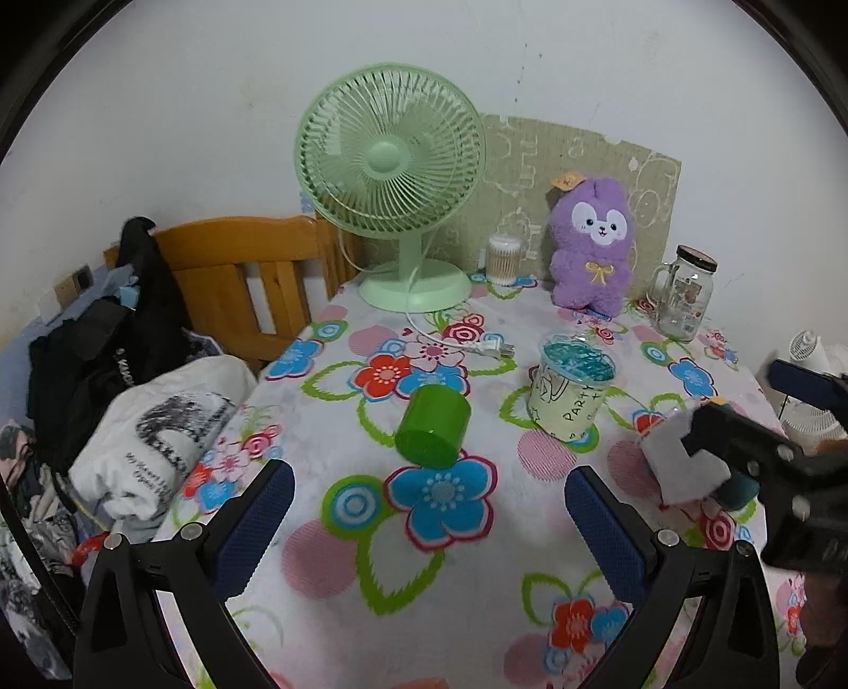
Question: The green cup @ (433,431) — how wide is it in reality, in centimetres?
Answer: 4.7

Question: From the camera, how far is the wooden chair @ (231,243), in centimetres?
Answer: 57.1

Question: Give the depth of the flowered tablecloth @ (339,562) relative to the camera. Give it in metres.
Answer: 0.189

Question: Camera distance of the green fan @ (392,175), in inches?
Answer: 11.8

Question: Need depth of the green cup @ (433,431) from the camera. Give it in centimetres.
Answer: 22.6

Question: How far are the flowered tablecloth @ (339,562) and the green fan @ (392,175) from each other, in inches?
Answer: 13.9

